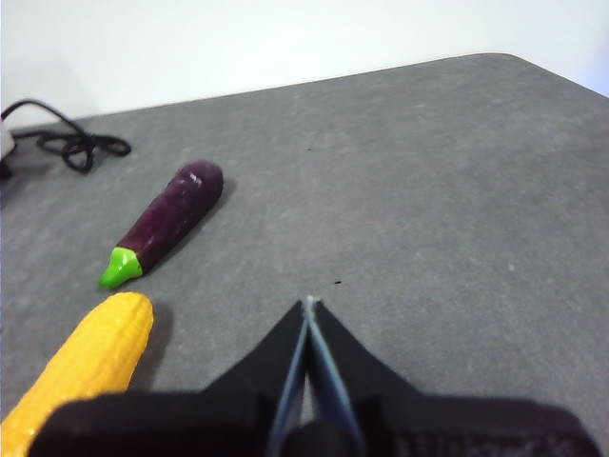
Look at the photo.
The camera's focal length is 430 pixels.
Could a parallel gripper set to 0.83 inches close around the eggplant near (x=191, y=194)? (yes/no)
no
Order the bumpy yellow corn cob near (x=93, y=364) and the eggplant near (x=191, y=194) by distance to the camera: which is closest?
The nearer one is the bumpy yellow corn cob.
